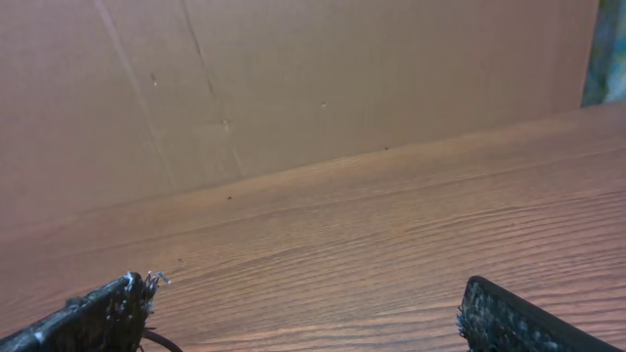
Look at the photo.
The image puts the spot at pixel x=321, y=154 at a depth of 63.8 cm.
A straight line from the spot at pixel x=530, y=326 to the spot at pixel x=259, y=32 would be 56.9 cm long.
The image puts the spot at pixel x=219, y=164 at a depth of 64.9 cm.
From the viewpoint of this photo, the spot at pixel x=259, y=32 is 54.5 cm away.
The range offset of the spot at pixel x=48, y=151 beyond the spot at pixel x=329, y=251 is 24.2 cm.
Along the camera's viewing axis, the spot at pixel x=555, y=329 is 6.3 cm out.
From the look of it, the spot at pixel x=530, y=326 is 6.7 cm from the camera.
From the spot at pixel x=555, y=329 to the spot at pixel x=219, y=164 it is 63.3 cm.
